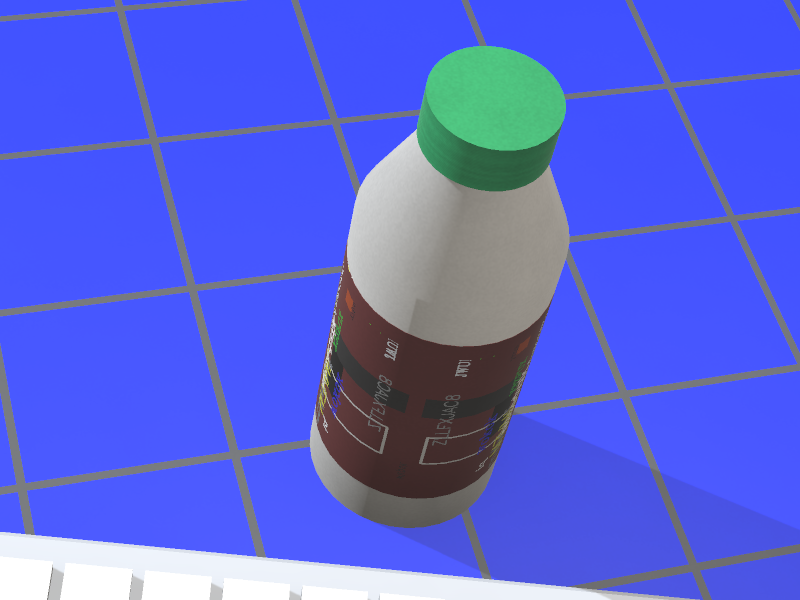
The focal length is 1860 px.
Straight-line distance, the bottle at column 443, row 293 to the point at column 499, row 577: 10.4cm.
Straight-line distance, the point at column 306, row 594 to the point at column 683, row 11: 26.6cm.
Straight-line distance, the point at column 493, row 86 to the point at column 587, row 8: 23.0cm.
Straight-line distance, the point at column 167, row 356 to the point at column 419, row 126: 13.9cm.
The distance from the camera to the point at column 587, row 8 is 61.4cm.
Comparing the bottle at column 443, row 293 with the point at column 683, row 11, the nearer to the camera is the bottle at column 443, row 293.
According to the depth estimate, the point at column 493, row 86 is 39.4cm from the camera.
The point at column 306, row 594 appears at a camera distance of 45.0cm.
